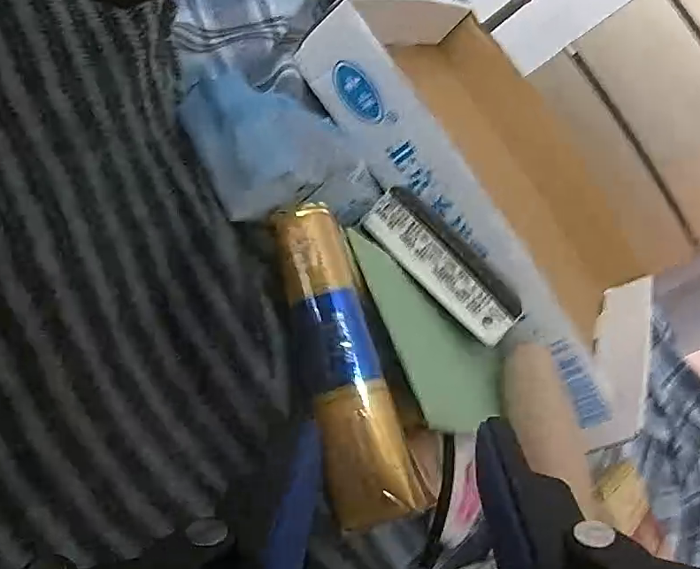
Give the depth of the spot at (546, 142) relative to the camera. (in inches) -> 14.2 in
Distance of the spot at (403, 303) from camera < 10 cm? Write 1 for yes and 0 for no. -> 0
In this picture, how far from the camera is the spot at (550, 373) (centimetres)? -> 19.3 cm
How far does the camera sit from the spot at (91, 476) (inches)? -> 3.6 in
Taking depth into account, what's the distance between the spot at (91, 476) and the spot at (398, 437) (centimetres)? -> 6.8 cm
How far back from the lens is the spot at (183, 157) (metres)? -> 0.141 m
